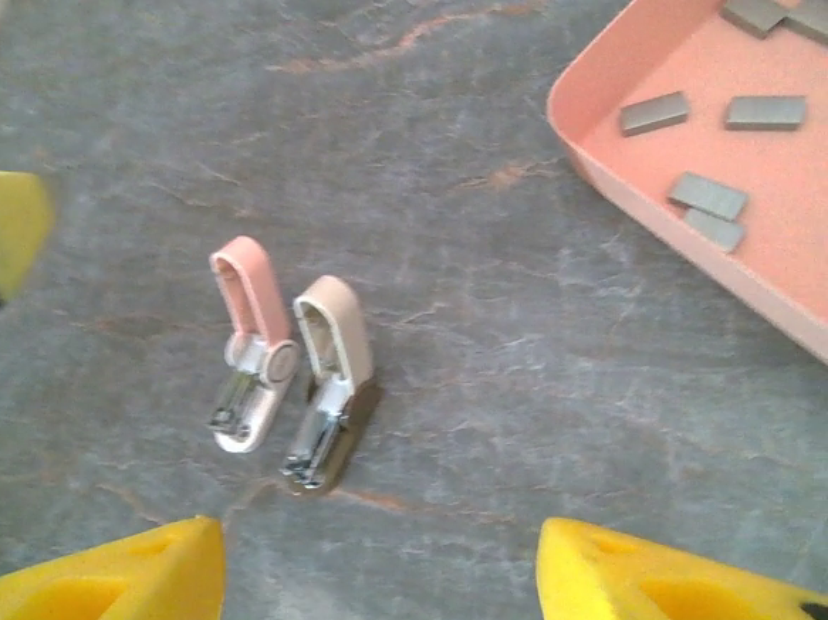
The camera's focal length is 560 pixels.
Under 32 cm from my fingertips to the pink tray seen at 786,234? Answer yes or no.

yes

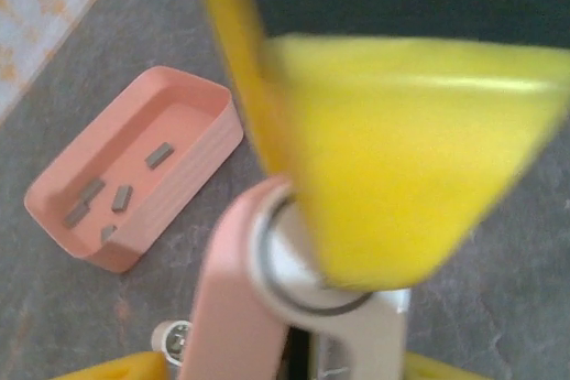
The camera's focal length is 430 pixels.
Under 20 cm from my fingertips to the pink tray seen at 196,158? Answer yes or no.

no

